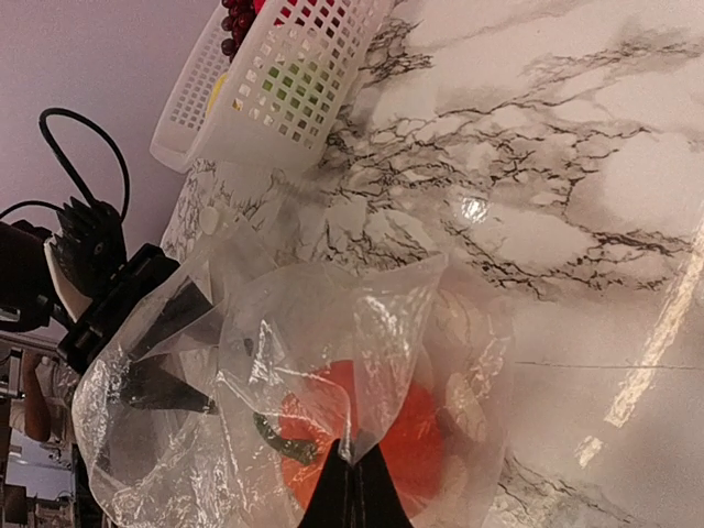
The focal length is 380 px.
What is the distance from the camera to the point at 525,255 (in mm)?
151

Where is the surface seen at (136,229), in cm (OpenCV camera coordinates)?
(-44.2, -6.8, 73.2)

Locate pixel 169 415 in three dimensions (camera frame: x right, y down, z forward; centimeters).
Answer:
(-10.1, 9.0, 19.4)

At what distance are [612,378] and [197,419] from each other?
0.688 ft

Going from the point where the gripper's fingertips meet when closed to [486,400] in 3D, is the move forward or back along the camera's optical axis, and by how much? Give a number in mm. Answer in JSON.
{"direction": "forward", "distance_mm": 50}

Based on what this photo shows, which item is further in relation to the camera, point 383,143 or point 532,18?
point 383,143

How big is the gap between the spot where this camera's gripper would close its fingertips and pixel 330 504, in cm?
3.1

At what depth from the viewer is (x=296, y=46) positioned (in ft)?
0.764

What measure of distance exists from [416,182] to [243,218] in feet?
0.755

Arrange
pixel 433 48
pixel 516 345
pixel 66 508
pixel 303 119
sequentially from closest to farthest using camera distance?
pixel 516 345 < pixel 433 48 < pixel 303 119 < pixel 66 508

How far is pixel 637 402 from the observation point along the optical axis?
99 millimetres

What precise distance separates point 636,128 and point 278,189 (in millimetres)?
291

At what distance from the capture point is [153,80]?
637 millimetres

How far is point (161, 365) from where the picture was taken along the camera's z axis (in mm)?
197

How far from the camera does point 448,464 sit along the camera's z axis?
14.1 cm

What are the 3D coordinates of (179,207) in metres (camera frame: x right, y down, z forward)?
(-0.304, -0.100, 0.660)

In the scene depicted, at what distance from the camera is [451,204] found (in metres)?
0.189

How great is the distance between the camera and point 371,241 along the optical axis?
0.754ft

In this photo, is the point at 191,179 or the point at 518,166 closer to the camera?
the point at 518,166

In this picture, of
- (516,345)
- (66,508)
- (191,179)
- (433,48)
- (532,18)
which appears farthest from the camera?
(66,508)

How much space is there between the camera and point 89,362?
19.0 cm

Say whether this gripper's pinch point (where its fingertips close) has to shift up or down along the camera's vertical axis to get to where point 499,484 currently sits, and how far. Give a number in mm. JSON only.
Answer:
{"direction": "down", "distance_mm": 40}

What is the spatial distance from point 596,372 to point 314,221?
0.710ft

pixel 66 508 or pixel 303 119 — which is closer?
pixel 303 119

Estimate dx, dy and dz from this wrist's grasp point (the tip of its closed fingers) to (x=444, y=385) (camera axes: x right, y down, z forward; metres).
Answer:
(0.043, 0.002, 0.059)

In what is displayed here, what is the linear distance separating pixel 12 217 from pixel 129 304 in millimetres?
647

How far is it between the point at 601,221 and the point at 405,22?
0.231 metres
